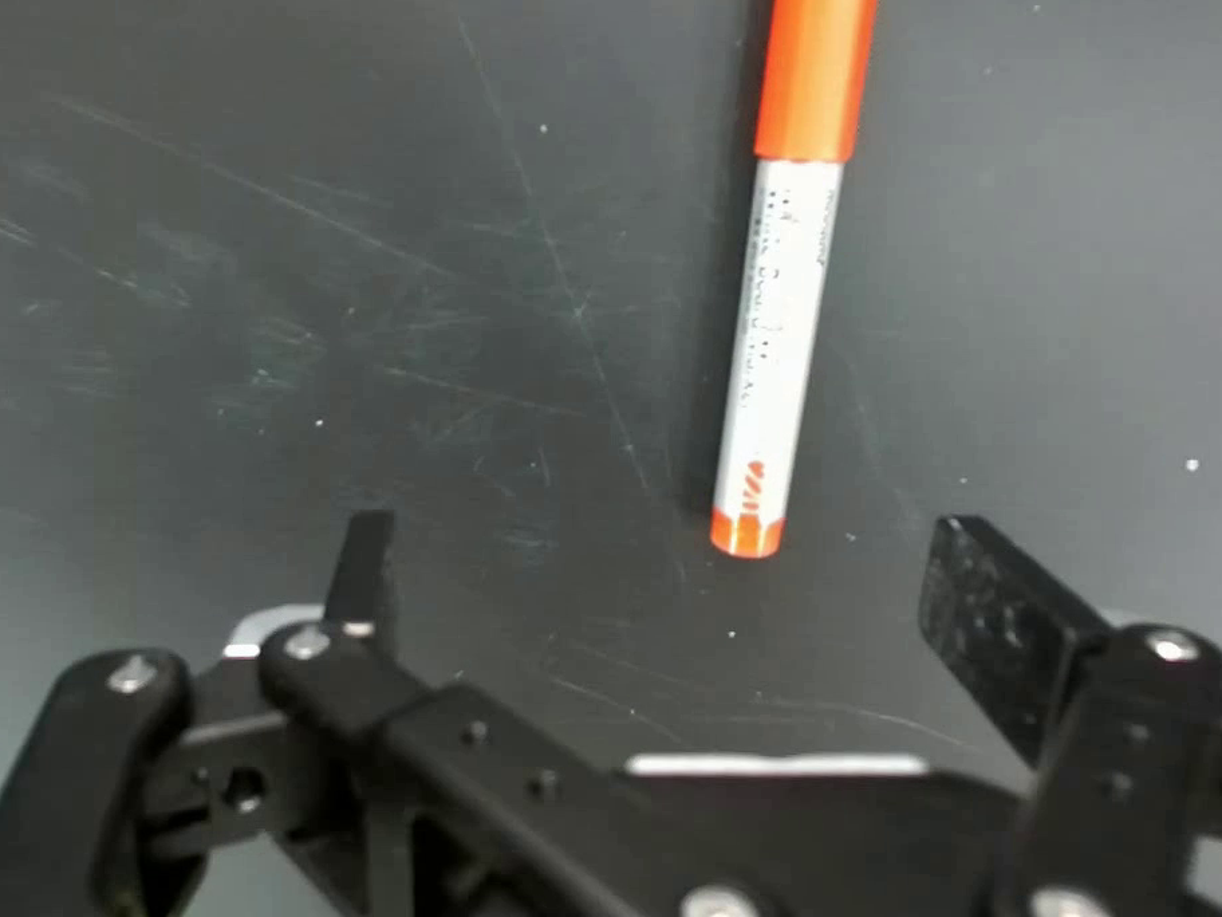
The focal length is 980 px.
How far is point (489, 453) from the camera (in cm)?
24.5
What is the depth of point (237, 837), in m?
0.116
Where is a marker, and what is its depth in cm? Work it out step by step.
Location: (775, 355)
Endpoints: (748, 244), (827, 257)
Size in pixels = √((827 − 748)² + (257 − 244)²) = 80 px
True size ≈ 1.7 cm
Depth = focal length × true size ÷ size in pixels = 980 × 1.7 ÷ 80 = 20.8 cm
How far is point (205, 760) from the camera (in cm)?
11.0
